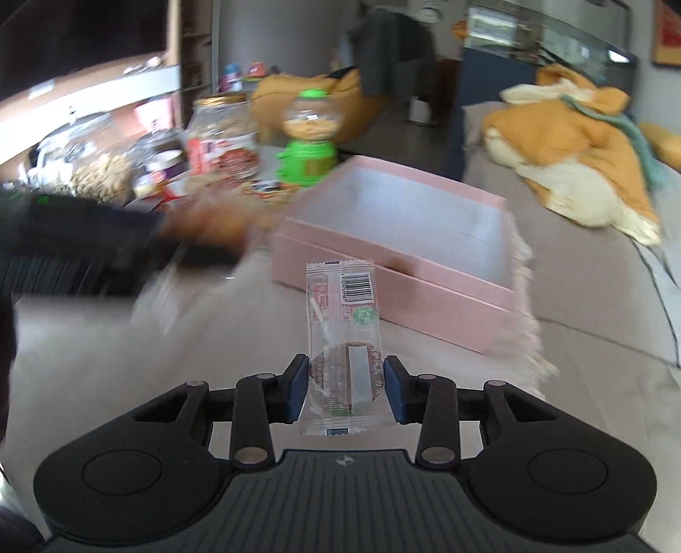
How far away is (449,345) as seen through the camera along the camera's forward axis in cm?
25.1

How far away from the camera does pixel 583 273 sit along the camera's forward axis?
499 millimetres

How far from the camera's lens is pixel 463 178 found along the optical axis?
155.5 centimetres

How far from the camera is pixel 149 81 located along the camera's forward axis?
1543mm

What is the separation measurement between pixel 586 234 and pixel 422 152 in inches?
84.56

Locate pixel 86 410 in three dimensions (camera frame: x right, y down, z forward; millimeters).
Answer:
(-195, 93, 165)

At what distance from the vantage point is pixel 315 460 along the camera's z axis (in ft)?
0.18

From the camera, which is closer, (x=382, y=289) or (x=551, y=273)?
(x=382, y=289)

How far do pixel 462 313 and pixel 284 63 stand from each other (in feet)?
13.67

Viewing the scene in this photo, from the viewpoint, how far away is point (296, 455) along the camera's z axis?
5.6 cm

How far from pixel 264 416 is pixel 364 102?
5.460ft

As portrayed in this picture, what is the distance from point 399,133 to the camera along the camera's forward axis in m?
2.95

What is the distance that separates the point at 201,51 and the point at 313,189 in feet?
8.96

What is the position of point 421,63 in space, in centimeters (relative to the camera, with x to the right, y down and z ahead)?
(36.3, -107.9, 121.8)

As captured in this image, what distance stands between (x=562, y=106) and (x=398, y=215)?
0.94m

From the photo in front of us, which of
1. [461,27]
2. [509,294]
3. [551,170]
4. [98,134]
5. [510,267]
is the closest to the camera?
[509,294]

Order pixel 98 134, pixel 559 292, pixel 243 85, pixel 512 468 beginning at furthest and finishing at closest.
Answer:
pixel 243 85
pixel 98 134
pixel 559 292
pixel 512 468

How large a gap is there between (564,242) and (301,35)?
4.27 metres

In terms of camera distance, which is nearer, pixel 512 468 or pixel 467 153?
pixel 512 468

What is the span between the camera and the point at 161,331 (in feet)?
0.77

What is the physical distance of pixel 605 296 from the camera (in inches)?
17.99

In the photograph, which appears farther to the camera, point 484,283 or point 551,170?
point 551,170

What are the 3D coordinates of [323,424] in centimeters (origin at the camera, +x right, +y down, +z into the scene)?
(-0.9, 5.6, 12.0)
